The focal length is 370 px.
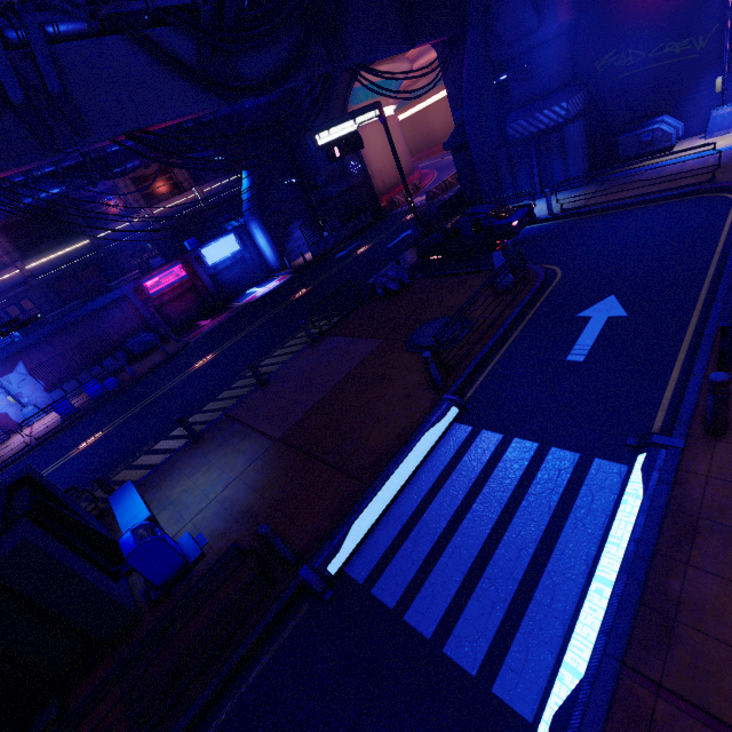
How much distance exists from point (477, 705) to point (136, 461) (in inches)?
518

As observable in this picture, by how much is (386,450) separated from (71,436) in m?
18.9

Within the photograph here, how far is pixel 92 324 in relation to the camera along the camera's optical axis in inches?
1018

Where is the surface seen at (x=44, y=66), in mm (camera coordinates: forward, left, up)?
(8125, 7147, 6640)

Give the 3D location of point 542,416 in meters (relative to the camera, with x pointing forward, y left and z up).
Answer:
(7.33, -3.54, -1.02)

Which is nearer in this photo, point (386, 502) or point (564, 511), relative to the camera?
point (564, 511)

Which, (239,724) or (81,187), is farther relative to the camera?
(81,187)

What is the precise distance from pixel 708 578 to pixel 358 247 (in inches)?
1058

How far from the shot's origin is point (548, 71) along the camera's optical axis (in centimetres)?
1641

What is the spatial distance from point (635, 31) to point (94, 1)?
20.6m

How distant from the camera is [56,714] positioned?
5973 mm

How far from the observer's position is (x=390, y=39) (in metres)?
15.5

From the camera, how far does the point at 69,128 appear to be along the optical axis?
29.5 feet

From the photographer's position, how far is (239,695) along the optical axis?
212 inches

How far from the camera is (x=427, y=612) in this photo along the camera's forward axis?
5.27m

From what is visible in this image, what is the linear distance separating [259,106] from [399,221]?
1331 cm

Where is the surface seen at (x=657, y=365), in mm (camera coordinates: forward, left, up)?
(7219, -5741, 11)

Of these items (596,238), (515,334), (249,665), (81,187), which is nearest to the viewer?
(249,665)

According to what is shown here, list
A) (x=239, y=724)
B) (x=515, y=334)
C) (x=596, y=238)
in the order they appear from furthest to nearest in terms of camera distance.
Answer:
1. (x=596, y=238)
2. (x=515, y=334)
3. (x=239, y=724)

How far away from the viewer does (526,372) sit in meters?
8.61

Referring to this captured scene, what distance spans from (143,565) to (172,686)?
2166mm

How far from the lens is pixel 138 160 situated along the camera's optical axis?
75.2 feet

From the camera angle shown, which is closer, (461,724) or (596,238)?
(461,724)
